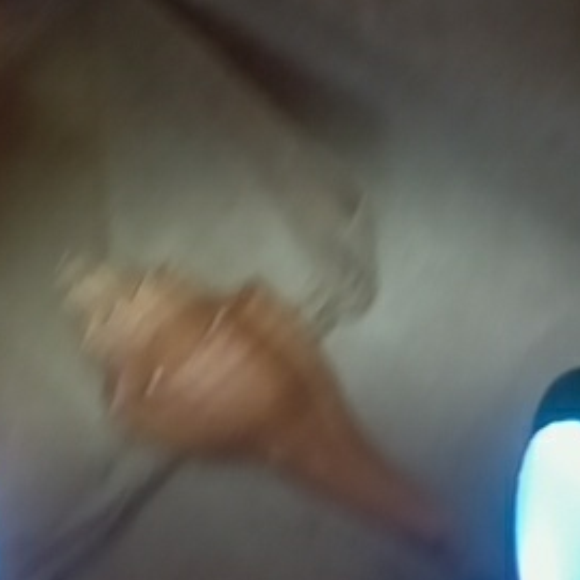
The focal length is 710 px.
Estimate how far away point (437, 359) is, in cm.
13.3
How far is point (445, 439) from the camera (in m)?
0.130
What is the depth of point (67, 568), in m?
0.139
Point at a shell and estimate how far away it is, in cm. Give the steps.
Pixel: (220, 377)
Opposite edges: (240, 457), (295, 313)
Size in the image = √((295 − 240)² + (457 − 313)²) = 154 px
Actual size ≈ 2.6 cm
Distance from the camera = focal length × actual size / size in the image = 710 × 2.6 / 154 = 12.0 cm
